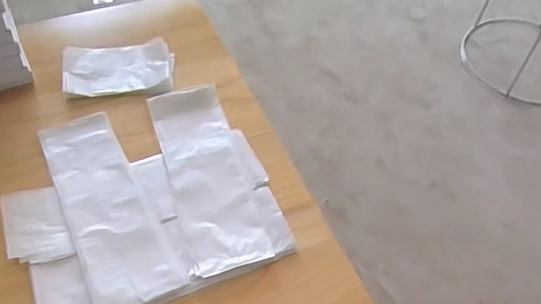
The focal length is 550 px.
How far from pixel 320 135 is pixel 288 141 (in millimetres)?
73

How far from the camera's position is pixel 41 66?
2.268 ft

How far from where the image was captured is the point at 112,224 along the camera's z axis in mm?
551

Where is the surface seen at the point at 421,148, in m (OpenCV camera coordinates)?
(0.340, -0.007, 1.231)

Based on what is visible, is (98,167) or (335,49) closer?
(98,167)

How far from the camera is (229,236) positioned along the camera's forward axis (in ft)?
1.814

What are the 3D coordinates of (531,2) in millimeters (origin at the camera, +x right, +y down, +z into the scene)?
(751, -431, 1571)

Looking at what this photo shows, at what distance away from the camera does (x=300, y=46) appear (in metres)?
1.417

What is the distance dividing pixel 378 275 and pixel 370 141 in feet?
1.054

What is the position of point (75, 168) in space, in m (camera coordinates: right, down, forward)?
(-0.212, 0.018, 0.593)

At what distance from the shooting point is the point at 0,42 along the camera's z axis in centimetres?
59.6

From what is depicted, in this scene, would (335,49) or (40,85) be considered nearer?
(40,85)

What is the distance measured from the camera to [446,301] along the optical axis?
1017 millimetres

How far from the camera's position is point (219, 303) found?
1.713 feet

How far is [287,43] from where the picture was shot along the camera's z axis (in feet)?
4.645

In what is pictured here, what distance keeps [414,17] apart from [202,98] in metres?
1.040

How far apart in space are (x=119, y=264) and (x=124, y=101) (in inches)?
8.43

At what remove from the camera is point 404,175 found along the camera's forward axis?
3.902 feet

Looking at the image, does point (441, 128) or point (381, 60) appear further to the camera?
point (381, 60)

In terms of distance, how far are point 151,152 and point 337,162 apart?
0.630 meters

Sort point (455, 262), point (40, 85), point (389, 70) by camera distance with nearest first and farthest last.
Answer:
point (40, 85)
point (455, 262)
point (389, 70)

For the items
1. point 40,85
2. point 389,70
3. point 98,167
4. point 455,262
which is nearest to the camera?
point 98,167

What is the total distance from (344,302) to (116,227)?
23.7 cm
